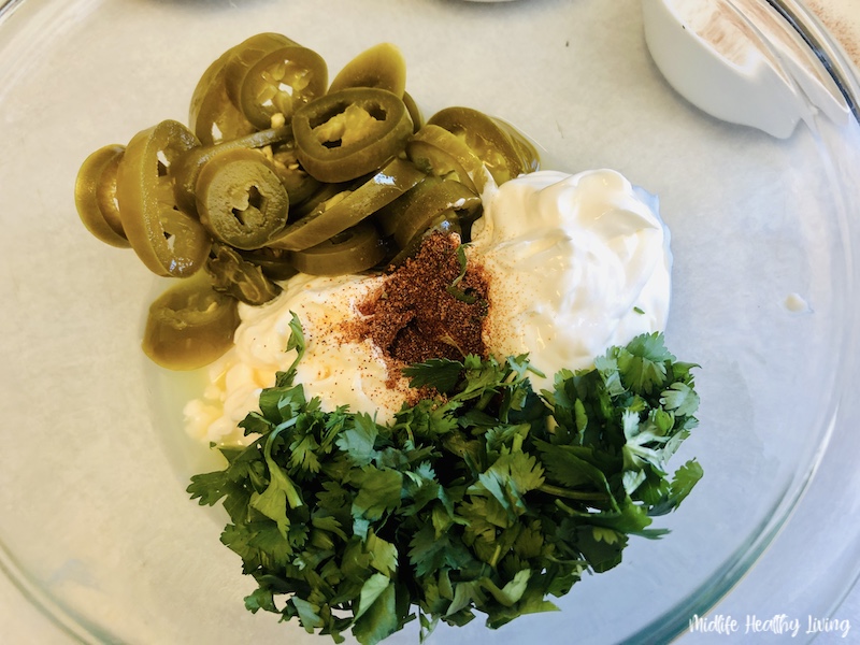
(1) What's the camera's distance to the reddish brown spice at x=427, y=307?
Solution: Approx. 0.215 metres
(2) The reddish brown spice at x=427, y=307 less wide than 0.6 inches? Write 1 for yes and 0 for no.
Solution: 0
